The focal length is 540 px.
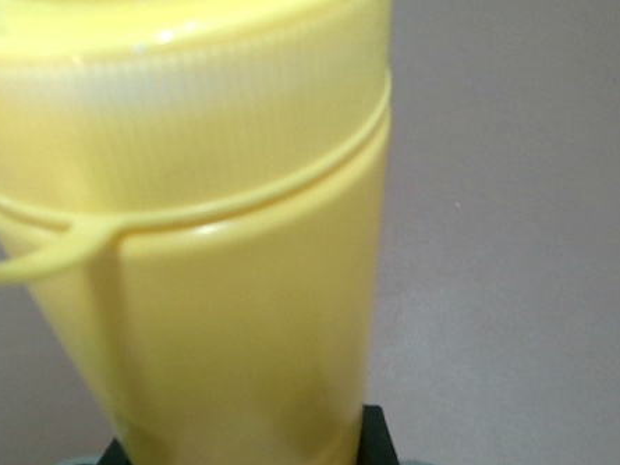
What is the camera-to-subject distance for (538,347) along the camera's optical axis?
0.34m

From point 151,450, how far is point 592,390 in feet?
0.98

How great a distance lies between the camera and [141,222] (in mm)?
72

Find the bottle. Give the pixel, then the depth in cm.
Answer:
(177,276), 7.7 cm

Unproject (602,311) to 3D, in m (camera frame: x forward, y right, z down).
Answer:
(0.341, 0.184, 0.050)

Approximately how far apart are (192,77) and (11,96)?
0.02 metres

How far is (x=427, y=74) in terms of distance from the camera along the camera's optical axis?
0.41 metres

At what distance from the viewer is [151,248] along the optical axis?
7.3 cm

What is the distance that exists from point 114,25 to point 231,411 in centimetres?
6.8

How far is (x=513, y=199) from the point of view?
37.1 cm

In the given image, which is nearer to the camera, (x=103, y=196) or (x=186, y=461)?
(x=103, y=196)

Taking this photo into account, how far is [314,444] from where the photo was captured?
0.12 m

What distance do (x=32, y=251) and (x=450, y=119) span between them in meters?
0.36

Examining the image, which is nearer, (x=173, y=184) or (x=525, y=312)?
(x=173, y=184)

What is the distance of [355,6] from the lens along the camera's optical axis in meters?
0.20

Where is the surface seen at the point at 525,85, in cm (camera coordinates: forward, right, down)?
(39.8, 15.8, -10.8)

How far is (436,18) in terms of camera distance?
16.77 inches

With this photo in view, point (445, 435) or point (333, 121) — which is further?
point (445, 435)
